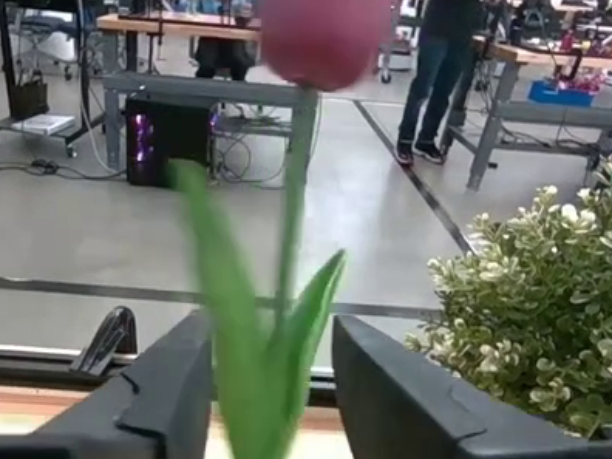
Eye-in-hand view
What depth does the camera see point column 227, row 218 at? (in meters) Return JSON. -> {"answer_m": 2.409}
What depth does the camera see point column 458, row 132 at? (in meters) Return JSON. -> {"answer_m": 3.459}
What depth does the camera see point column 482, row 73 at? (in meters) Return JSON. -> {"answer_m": 3.575}
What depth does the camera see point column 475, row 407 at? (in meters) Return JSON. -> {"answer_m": 0.069}
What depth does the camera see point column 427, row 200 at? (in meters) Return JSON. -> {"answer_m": 3.039}
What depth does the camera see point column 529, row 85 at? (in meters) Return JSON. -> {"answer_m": 3.412}
